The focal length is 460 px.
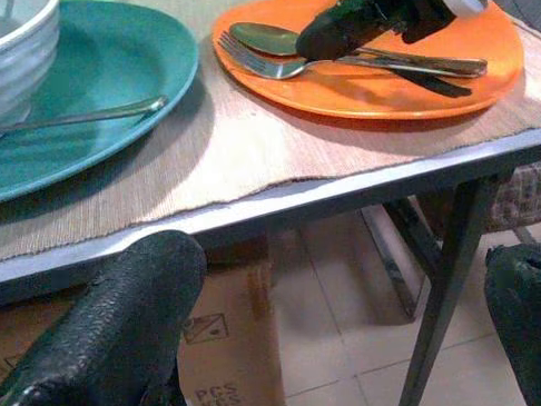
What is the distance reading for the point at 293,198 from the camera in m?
0.236

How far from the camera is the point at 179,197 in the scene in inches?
9.54

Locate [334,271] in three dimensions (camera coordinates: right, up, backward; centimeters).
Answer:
(13.7, -14.9, -95.3)

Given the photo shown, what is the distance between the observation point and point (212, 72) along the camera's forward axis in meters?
0.325

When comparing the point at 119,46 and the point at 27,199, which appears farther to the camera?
the point at 119,46

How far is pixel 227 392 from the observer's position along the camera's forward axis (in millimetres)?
683

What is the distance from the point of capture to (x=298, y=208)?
0.764 ft

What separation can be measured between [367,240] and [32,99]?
0.806 metres

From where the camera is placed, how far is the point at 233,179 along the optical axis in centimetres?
24.9

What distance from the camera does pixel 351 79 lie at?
0.299 m

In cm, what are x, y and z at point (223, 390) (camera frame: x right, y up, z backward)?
(-7.0, -28.3, -67.4)

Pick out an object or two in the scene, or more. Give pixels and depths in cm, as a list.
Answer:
- tiled floor (323, 395): 81.6 cm

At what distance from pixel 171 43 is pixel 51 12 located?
0.082 m

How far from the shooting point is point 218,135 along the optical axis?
27.6cm

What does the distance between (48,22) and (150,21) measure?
0.326 ft

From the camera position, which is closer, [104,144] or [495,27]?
[104,144]

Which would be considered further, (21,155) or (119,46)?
(119,46)

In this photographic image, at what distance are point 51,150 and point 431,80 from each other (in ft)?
0.762
